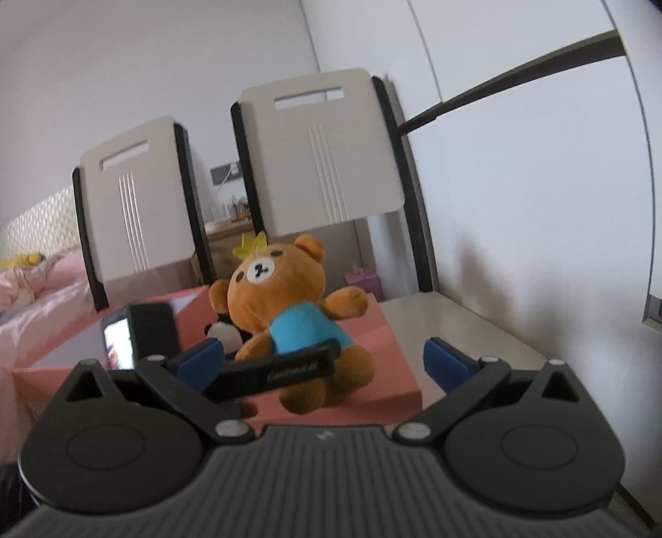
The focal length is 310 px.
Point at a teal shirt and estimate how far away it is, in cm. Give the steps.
Pixel: (300, 327)
Endpoints: (269, 330), (336, 324)
Size in the image = sqrt((336 - 269)**2 + (330 - 324)**2) = 67 px
Real size ~ 6.9 cm
Distance from the camera = focal length * real size / size in the image = 310 * 6.9 / 67 = 31.9 cm
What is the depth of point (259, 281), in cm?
32.5
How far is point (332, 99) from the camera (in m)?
0.60
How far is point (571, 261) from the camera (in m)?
0.25
